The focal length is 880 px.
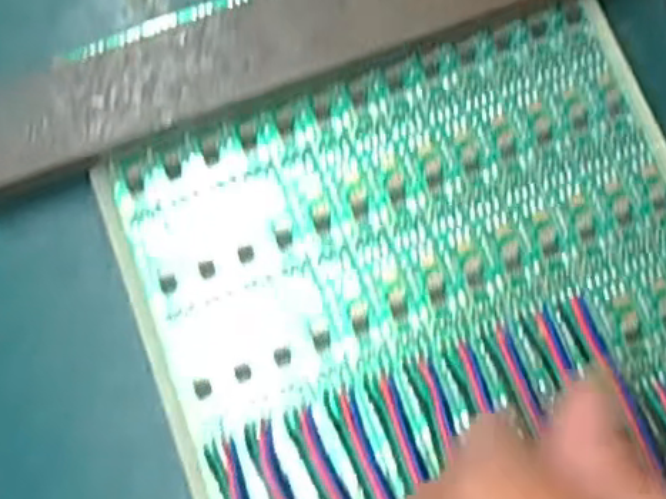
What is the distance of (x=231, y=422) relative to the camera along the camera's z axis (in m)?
0.261

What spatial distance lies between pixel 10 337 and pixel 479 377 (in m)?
0.138

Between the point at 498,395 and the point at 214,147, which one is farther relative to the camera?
the point at 214,147

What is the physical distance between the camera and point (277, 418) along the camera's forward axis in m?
0.259

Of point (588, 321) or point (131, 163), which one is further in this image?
point (131, 163)

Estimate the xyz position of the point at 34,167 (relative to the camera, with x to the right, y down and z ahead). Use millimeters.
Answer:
(-83, -23, 266)

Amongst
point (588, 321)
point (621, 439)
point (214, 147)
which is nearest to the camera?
point (621, 439)

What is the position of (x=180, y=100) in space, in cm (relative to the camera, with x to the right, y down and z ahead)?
(-4.3, -4.3, 26.5)

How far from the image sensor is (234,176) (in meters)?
0.275

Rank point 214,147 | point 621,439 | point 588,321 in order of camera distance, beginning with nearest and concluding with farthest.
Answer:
1. point 621,439
2. point 588,321
3. point 214,147

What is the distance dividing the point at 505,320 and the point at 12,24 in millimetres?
181

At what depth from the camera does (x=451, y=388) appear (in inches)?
9.90

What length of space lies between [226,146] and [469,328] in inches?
3.67

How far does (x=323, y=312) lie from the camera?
0.861 feet

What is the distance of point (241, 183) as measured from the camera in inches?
10.80

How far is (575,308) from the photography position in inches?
9.83

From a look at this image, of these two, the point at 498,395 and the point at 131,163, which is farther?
the point at 131,163

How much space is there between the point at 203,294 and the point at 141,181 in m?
0.040

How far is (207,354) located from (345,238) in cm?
5.2

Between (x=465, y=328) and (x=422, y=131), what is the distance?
0.203ft

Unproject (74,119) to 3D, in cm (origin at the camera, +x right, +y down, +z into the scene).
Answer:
(-7.2, -3.7, 26.6)

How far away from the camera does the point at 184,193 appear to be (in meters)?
0.277

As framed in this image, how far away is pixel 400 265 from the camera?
261mm
